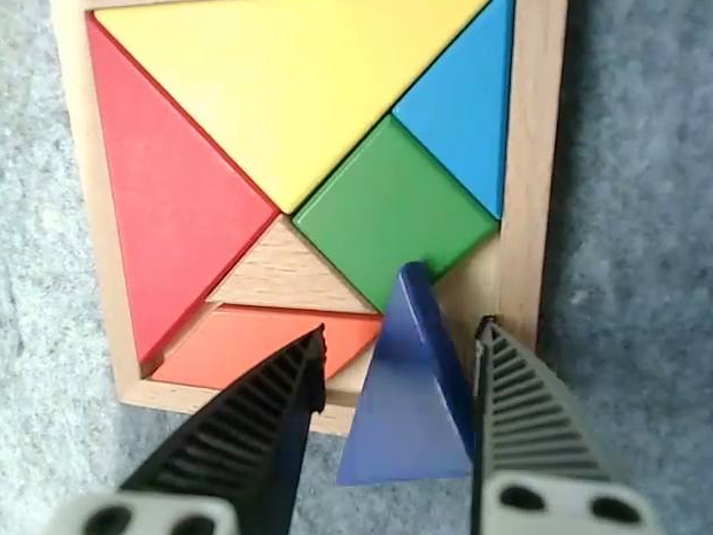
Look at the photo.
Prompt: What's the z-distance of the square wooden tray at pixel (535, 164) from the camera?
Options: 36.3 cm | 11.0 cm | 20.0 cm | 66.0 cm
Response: 11.0 cm

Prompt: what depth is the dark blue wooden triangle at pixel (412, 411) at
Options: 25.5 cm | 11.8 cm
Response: 11.8 cm

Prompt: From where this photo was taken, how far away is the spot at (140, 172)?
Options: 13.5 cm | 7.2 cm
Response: 13.5 cm

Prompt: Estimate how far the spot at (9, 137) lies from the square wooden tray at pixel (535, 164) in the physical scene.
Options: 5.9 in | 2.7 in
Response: 5.9 in

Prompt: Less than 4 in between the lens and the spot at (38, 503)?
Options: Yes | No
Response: No

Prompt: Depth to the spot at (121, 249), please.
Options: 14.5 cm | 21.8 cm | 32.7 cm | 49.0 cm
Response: 14.5 cm

